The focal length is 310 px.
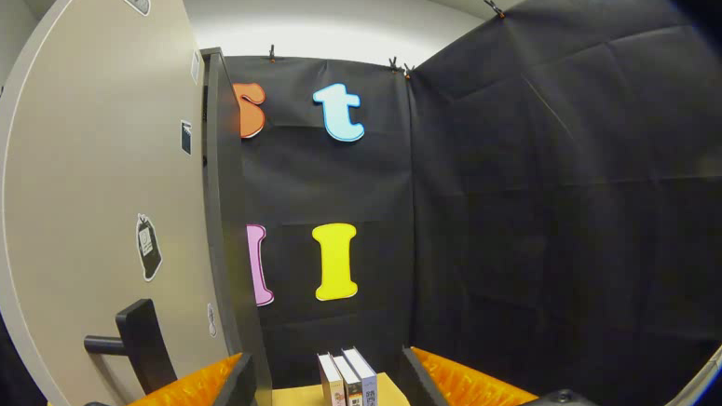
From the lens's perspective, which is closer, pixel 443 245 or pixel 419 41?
pixel 443 245

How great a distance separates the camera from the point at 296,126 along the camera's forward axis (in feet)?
3.310

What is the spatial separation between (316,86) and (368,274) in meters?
0.831

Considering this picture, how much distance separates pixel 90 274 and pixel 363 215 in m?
0.986

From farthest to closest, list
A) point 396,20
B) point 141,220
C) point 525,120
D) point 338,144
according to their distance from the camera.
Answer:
point 396,20, point 338,144, point 525,120, point 141,220

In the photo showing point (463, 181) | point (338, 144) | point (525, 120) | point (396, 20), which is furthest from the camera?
point (396, 20)

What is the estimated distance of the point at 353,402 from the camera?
497 millimetres

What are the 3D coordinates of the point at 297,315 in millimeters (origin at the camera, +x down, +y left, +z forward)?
(447, 214, 958)

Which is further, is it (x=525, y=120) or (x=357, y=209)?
(x=357, y=209)

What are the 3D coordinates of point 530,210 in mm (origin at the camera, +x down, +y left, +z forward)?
(16, -436, 676)

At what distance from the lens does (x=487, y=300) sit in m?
0.791

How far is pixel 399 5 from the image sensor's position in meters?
1.445

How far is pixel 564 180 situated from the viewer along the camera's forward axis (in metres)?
0.576

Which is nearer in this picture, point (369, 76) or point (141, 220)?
point (141, 220)

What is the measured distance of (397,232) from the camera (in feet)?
3.659

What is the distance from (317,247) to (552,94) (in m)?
0.891

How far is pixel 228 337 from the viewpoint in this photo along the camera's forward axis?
344 mm

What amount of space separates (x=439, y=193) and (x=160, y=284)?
96.0 cm

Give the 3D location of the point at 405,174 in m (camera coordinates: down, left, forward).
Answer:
(-0.127, -0.177, 1.155)

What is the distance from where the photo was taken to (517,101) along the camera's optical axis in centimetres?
68.3

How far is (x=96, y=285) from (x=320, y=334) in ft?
3.328

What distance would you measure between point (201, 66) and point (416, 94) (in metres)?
0.948

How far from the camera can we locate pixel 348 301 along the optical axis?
3.367 ft
